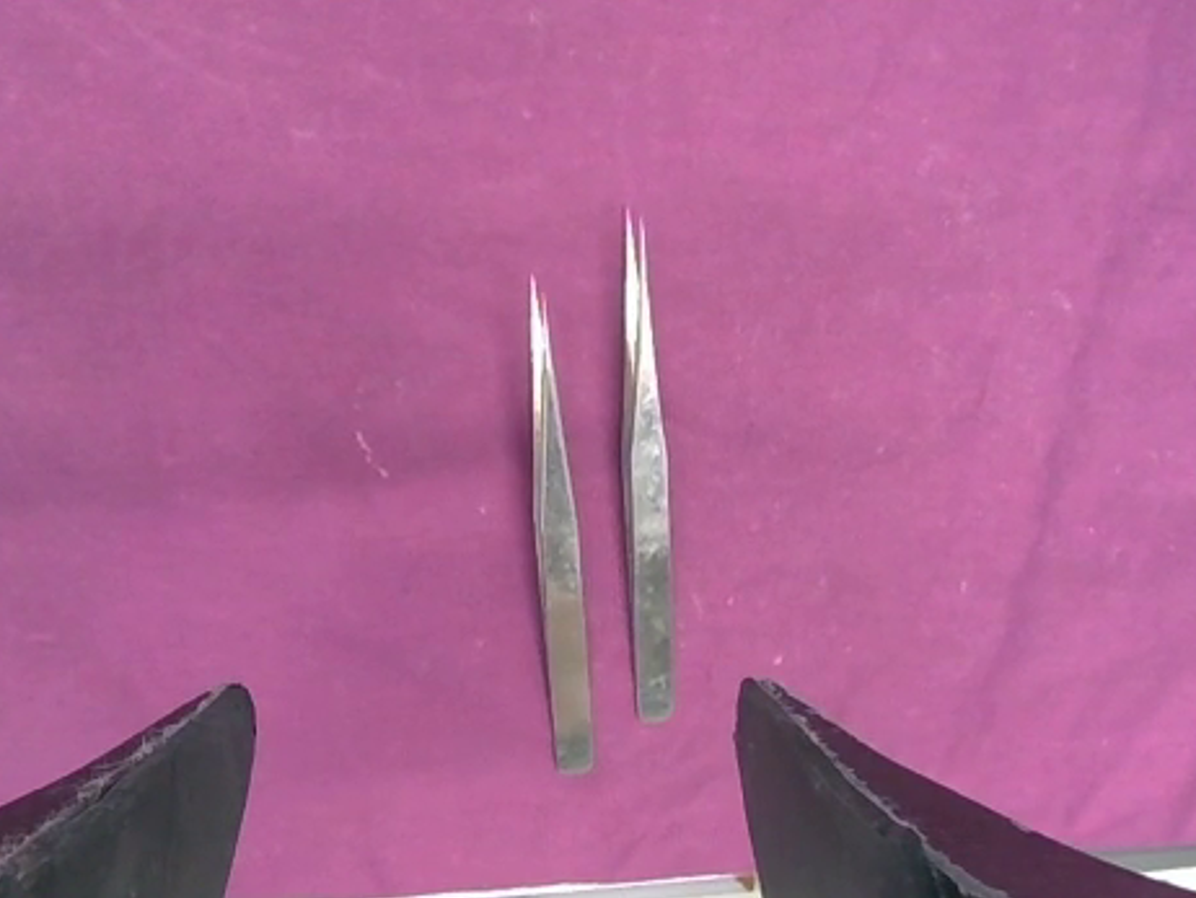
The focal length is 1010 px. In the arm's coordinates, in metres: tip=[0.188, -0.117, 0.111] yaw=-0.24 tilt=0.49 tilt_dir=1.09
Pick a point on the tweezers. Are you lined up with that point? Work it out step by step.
Tweezers: at (555, 500)
Where the gripper would land: (459, 479)
Offset right in the image ≈ 0.023 m
Offset up in the image ≈ -0.006 m
Image right, in the arm's axes = (cos(yaw), sin(yaw)) = (cos(-0.24), sin(-0.24)) = (0.971, -0.238)
Image up, in the arm's axes = (-sin(yaw), cos(yaw)) = (0.238, 0.971)
Move = offset right * image right + offset up * image up = 0.023 * (0.971, -0.238) + (-0.006) * (0.238, 0.971) = (0.021, -0.011) m
New position = tip + move = (0.188, -0.117) + (0.021, -0.011) = (0.209, -0.128) m
Length of the move = sqrt(0.021^2 + (-0.011)^2) = 0.024 m
Lined up (within 0.02 m)? 0.024 >= 0.02, so no
